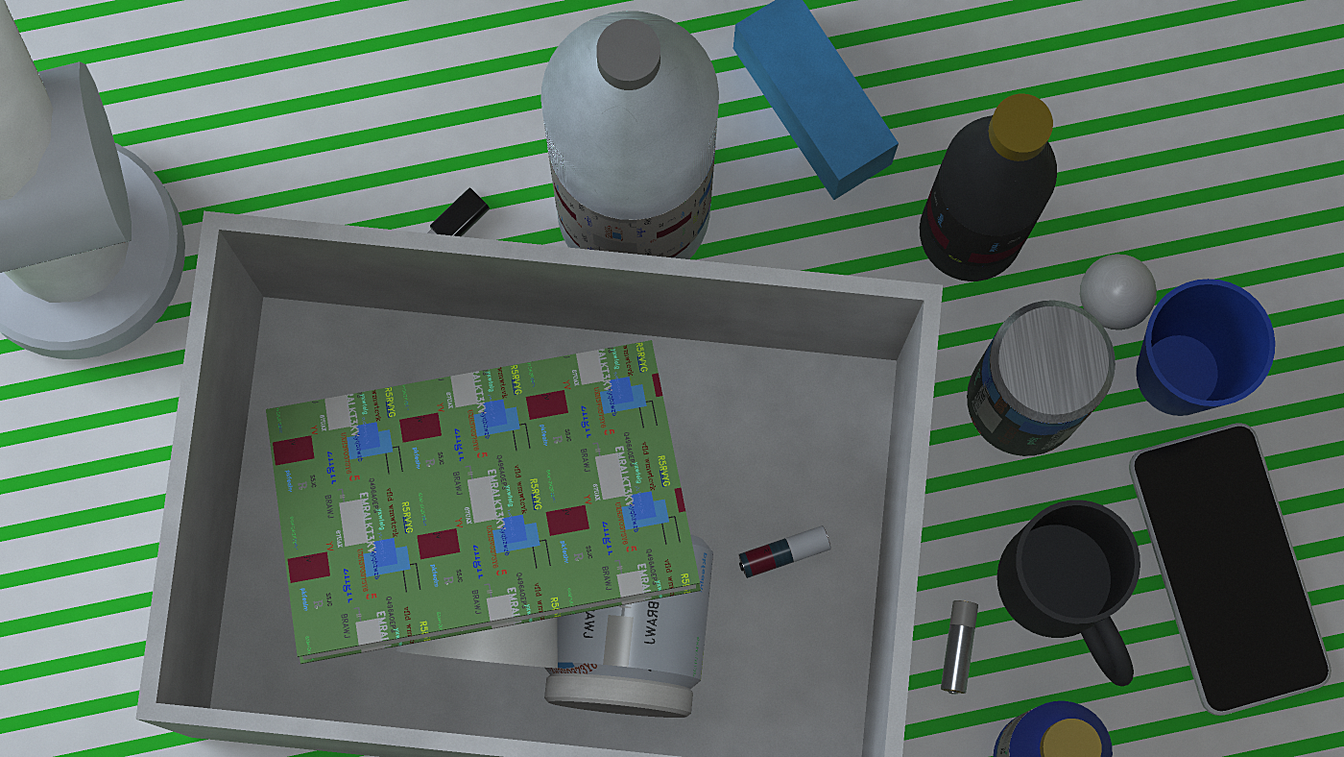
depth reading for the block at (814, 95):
1.59 m
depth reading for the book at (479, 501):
1.45 m
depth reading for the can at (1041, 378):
1.49 m
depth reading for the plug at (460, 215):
1.62 m
